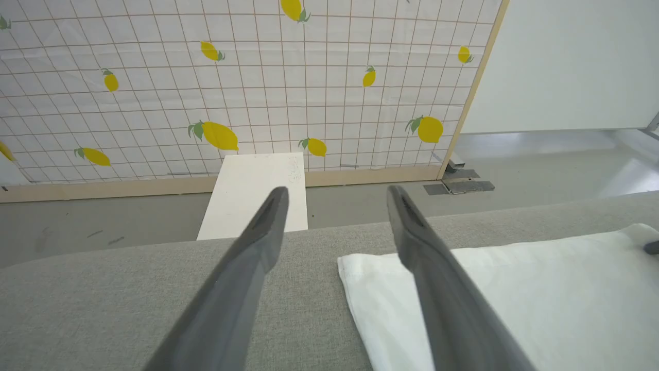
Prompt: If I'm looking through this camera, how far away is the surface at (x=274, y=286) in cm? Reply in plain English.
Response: 21.2 centimetres, roughly.

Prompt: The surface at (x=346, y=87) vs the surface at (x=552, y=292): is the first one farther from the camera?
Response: yes

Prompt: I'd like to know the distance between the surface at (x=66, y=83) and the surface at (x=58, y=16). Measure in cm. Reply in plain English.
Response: Looks like 14.8 centimetres.

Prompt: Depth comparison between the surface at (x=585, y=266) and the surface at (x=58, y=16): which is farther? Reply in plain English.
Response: The surface at (x=58, y=16) is further.

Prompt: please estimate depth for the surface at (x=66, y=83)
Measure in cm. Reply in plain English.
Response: That's 55.5 centimetres.

